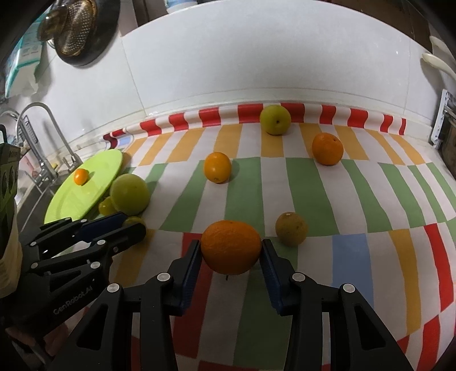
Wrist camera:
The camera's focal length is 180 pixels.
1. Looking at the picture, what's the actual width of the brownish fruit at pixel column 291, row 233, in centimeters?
2.5
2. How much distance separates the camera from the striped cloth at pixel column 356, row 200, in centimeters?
15.5
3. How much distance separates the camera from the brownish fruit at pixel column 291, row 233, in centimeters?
12.7
